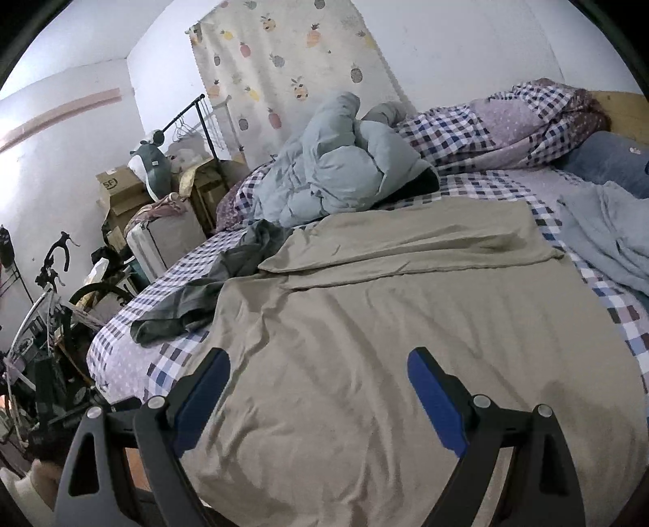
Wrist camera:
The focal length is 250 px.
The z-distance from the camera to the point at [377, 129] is 56.3 cm.
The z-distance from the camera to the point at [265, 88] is 117.2 cm.
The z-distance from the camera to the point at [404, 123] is 75.1 cm.
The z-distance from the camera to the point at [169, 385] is 29.3 cm.
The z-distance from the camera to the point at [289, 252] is 52.9 cm.
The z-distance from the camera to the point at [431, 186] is 59.0 cm.
